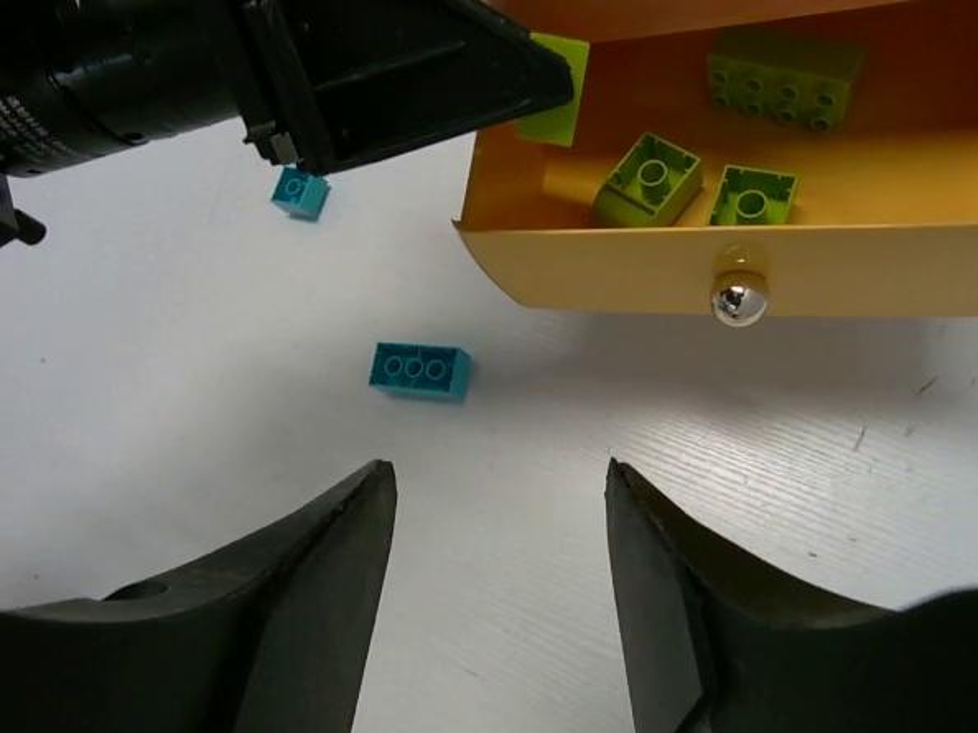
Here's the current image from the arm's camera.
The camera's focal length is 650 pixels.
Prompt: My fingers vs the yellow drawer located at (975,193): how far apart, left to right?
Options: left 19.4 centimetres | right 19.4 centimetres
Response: right 19.4 centimetres

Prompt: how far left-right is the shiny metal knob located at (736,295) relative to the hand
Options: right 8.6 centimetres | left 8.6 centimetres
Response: right 8.6 centimetres

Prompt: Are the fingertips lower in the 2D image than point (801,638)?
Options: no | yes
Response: no

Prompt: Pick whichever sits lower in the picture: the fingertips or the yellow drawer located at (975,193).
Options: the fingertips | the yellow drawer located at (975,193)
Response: the fingertips

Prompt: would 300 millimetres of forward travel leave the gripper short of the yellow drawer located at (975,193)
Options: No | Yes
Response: No

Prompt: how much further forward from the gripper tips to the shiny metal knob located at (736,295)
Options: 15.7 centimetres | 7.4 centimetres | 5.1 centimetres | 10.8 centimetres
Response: 10.8 centimetres

